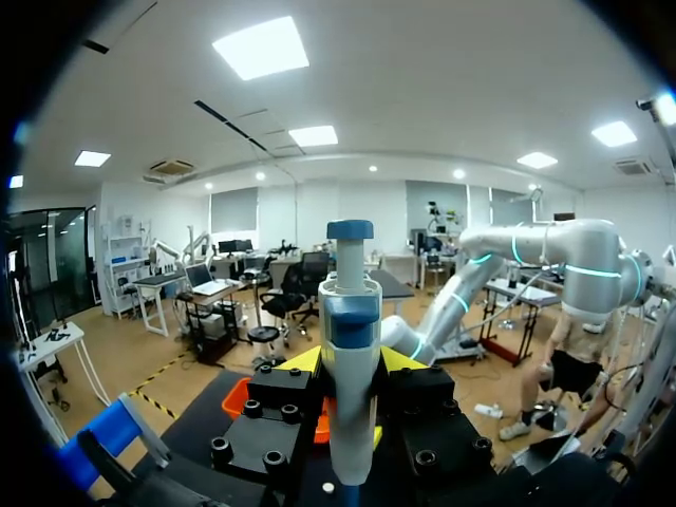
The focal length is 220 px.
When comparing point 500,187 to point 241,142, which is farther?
point 500,187

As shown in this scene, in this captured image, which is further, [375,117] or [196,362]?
[375,117]

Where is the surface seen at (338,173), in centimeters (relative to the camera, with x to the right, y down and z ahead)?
(-21.8, -194.3, 455.4)

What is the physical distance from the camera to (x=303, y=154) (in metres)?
3.478

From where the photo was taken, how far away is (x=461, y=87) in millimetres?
1360

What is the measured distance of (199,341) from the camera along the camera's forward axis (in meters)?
2.022

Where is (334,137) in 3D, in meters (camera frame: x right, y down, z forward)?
(-0.197, -1.729, 2.725)

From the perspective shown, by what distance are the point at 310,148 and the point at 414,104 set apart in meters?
1.928

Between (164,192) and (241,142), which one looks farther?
(164,192)

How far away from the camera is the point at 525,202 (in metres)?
4.726

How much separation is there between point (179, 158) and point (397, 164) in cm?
387.9

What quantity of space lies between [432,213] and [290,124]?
1.992 meters

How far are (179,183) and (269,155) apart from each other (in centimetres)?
227.1

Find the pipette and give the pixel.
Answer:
(351,349)

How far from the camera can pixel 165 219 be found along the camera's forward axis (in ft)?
12.610

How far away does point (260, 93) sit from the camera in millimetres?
1552

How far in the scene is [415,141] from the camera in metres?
2.880

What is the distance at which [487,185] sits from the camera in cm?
468.9
